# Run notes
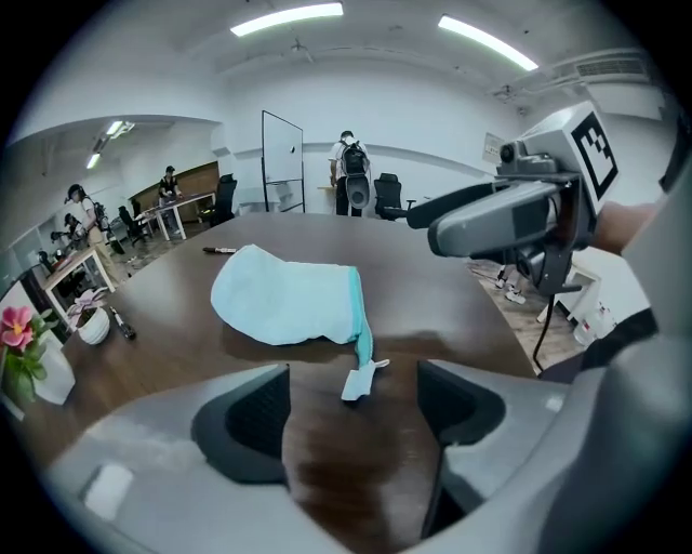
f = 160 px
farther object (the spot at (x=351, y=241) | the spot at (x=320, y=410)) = the spot at (x=351, y=241)
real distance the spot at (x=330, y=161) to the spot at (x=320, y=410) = 3.155 m
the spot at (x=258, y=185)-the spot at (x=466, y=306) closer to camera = the spot at (x=466, y=306)
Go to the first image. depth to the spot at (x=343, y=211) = 2.394 m
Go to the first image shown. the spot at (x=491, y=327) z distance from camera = 0.184 m
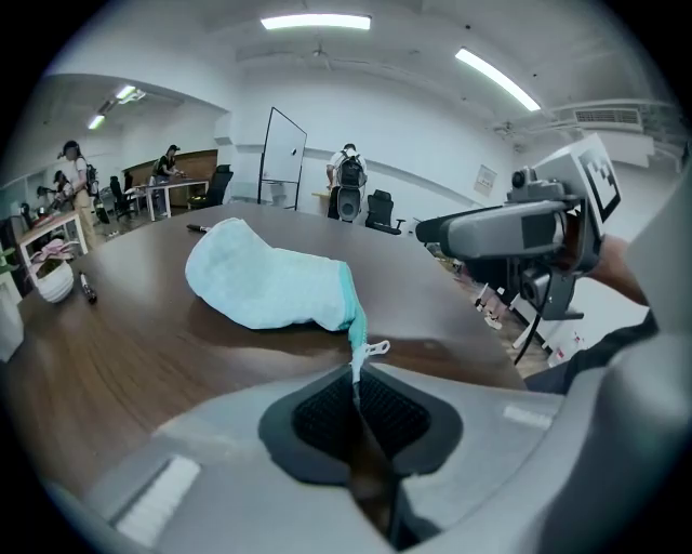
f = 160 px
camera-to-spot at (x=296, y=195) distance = 2.680 m
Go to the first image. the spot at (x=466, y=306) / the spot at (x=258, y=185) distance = 3.510 m
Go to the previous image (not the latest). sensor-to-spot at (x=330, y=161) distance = 2.387 m
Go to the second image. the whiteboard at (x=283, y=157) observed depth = 1.825 m
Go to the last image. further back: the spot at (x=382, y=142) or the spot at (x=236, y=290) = the spot at (x=382, y=142)
